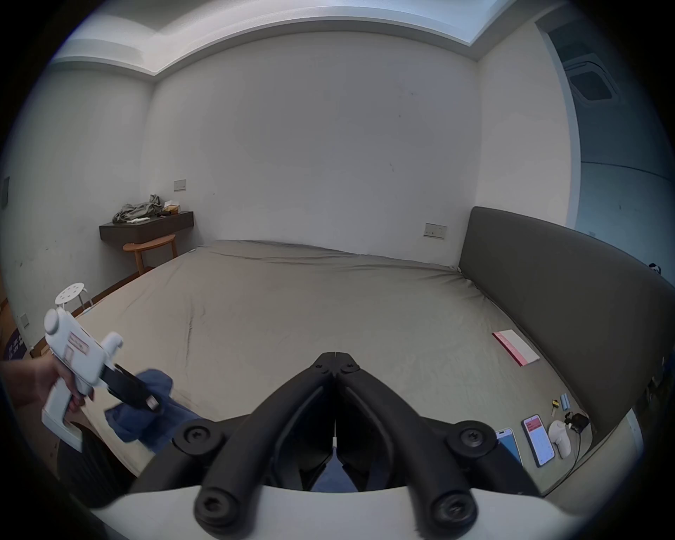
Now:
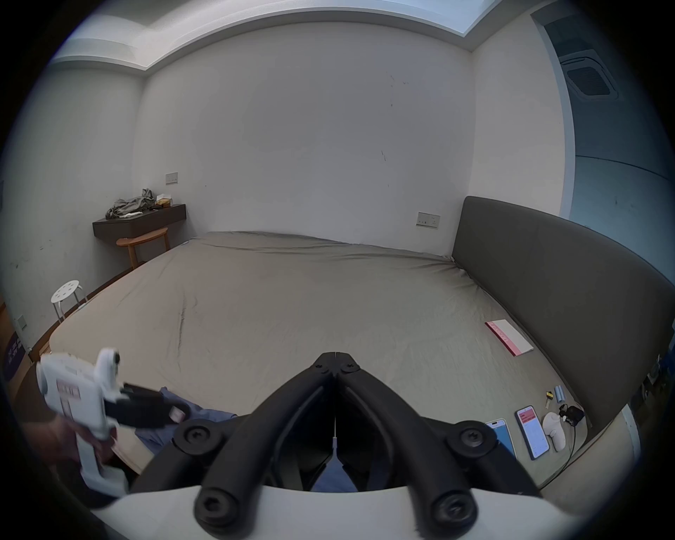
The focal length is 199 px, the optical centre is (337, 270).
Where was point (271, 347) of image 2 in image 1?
[280, 359]
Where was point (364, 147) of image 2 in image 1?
[372, 158]
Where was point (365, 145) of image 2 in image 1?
[373, 156]
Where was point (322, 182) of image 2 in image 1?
[330, 192]
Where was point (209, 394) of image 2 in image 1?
[218, 404]
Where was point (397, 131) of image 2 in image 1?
[404, 142]
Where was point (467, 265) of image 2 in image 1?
[474, 276]
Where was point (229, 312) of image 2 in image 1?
[238, 322]
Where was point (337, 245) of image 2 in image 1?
[344, 256]
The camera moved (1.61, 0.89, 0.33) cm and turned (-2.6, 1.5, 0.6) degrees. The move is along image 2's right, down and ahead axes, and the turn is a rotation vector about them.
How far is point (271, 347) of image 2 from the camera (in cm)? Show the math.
Same point in image 1: (280, 359)
Lens distortion: too large to triangulate
Depth ≈ 50.1 cm
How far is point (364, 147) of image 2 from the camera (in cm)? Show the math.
Same point in image 1: (372, 158)
Lens distortion: too large to triangulate
Depth ≈ 117.2 cm
